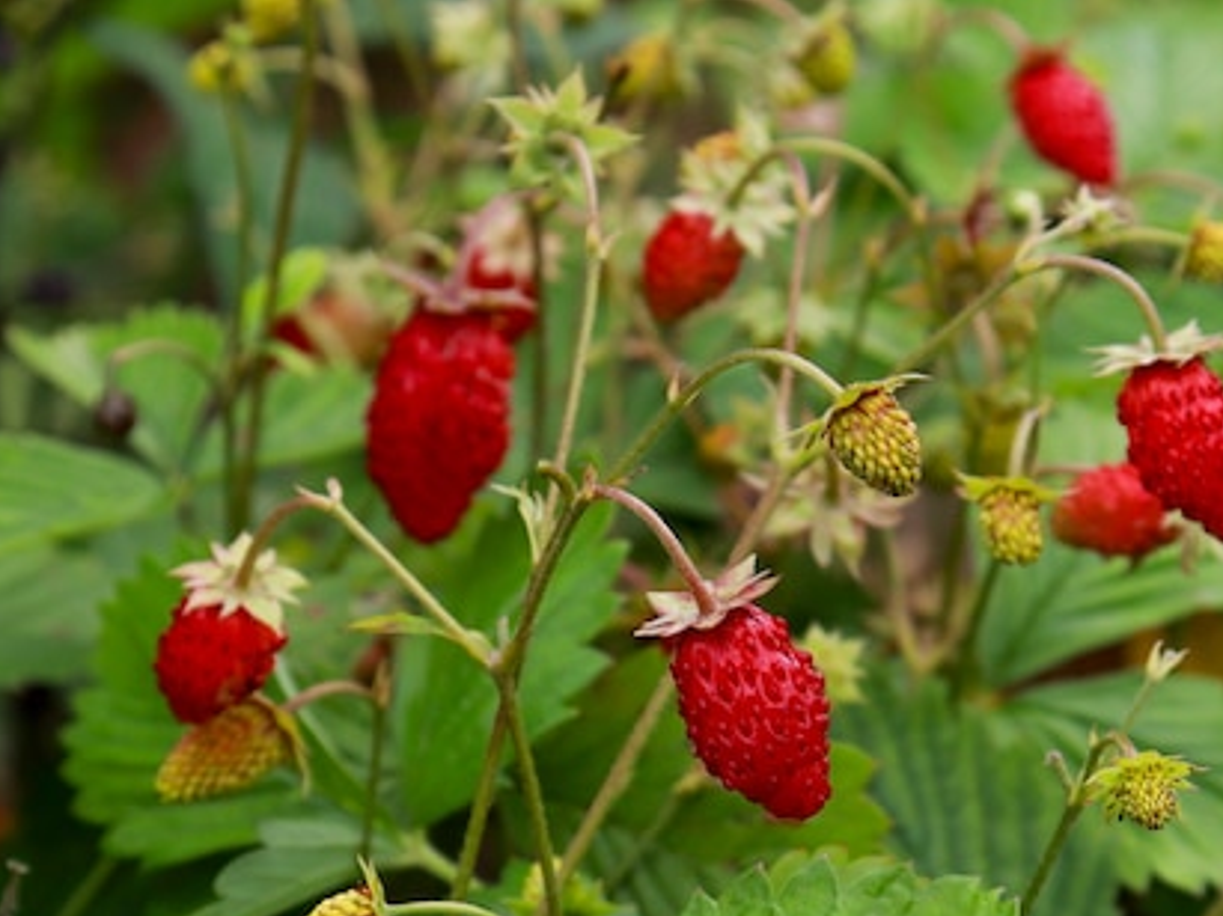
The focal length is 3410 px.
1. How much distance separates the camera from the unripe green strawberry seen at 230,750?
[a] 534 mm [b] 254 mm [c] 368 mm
[b] 254 mm
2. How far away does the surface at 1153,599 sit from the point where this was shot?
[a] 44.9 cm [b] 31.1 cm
[b] 31.1 cm
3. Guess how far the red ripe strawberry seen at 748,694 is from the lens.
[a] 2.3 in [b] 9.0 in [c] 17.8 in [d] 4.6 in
[b] 9.0 in
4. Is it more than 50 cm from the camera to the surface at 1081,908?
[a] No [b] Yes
[a] No
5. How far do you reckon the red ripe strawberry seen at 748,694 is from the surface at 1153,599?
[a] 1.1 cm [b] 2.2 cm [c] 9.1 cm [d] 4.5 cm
[c] 9.1 cm
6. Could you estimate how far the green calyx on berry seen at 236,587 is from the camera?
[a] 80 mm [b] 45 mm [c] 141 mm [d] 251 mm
[d] 251 mm
